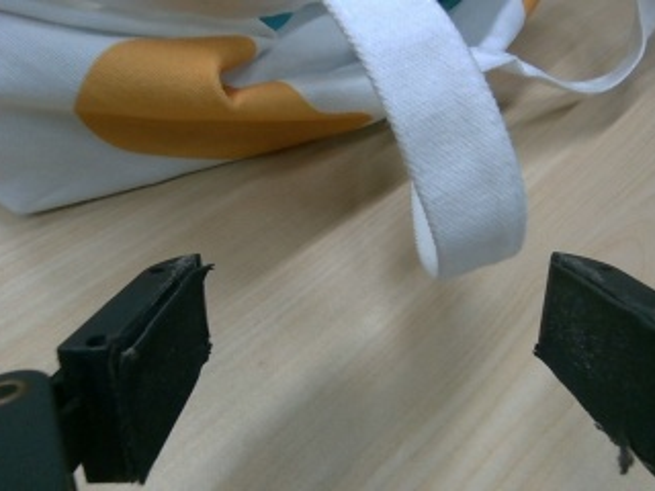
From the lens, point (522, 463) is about 131 mm away.
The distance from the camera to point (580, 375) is 83 mm.
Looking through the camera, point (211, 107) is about 128 mm away.
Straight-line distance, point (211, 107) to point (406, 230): 90 mm.
